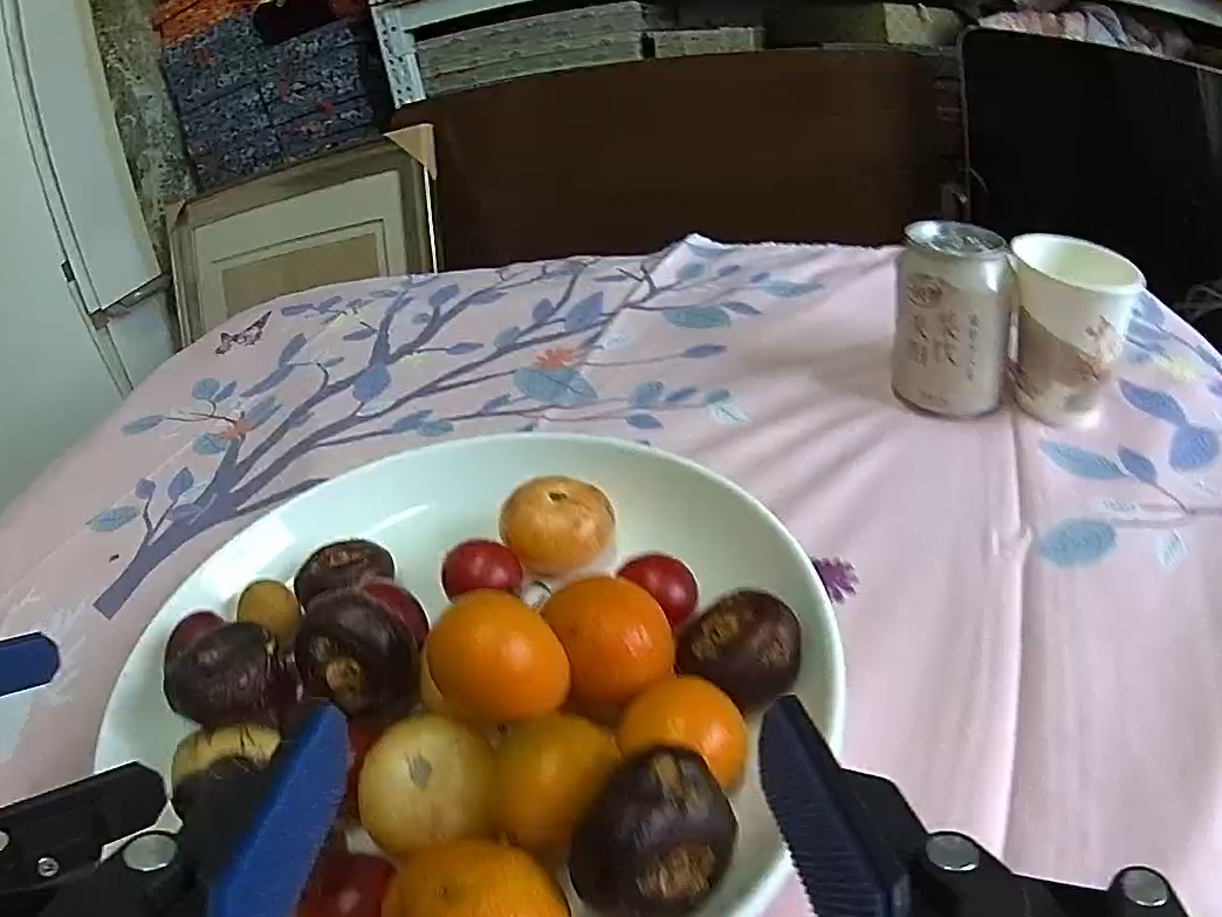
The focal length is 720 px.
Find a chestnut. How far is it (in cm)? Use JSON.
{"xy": [742, 642], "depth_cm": 20.9}
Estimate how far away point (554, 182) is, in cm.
109.2
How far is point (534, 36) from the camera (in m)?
1.001
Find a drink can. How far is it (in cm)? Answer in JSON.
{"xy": [951, 276], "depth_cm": 29.1}
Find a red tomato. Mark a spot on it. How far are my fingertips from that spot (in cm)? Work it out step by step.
Where the fingertips would meet: pixel (562, 722), depth ≈ 12.9 cm
Red tomato: pixel (482, 562), depth ≈ 26.3 cm
Forward = object depth − fingertip depth = 26.3 − 12.9 = 13.4 cm
Right of the fingertips ≈ -2.8 cm
Down from the fingertips ≈ -2.2 cm
Distance = √(forward² + right² + down²) = √(13.4² + (-2.8)² + (-2.2)²) = 13.9 cm
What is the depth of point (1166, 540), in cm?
22.2
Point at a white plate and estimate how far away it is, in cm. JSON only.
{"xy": [431, 499], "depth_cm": 31.9}
